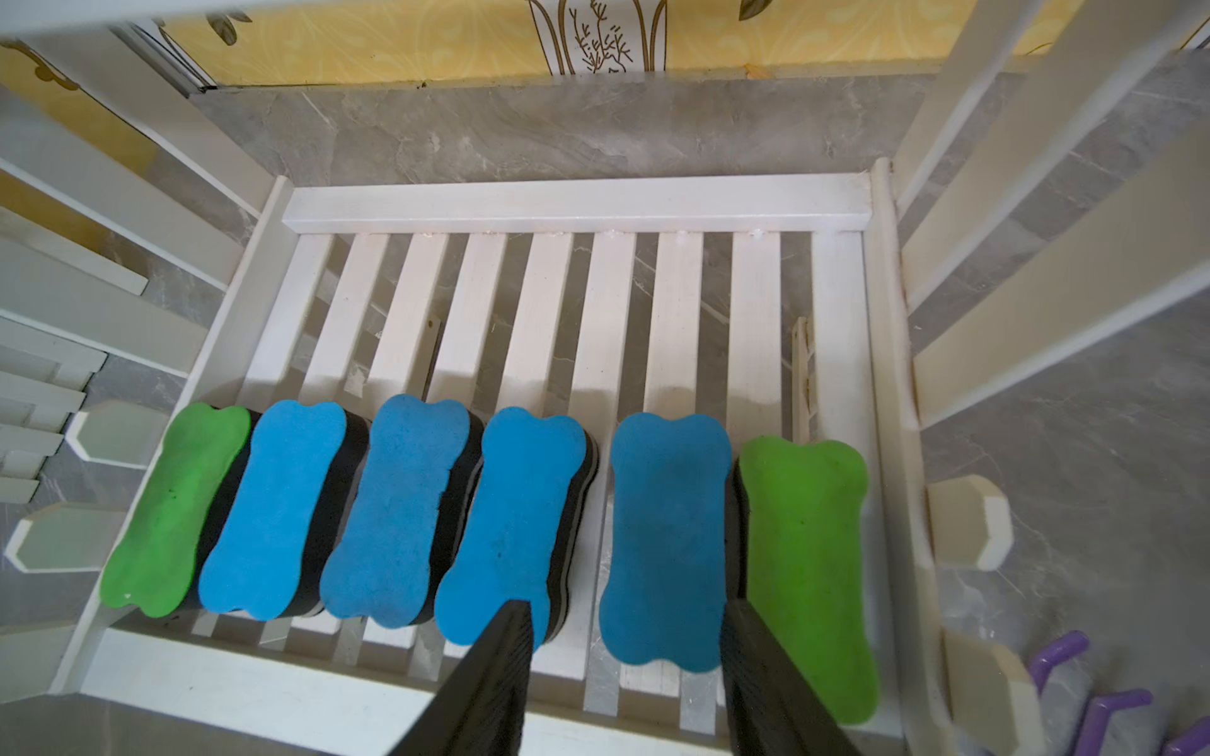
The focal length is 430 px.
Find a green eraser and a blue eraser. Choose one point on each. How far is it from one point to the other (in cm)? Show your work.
Green eraser: pixel (804, 484), depth ≈ 12.8 cm
Blue eraser: pixel (665, 591), depth ≈ 12.5 cm
Offset across the image ≈ 5.1 cm
Depth offset = 12.8 − 12.5 = 0.3 cm
Distance = √(offset across the image² + depth offset²) = √(5.1² + 0.3²) = 5.1 cm
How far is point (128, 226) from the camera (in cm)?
15.8
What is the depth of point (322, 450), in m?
0.155
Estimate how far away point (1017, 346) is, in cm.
9.6
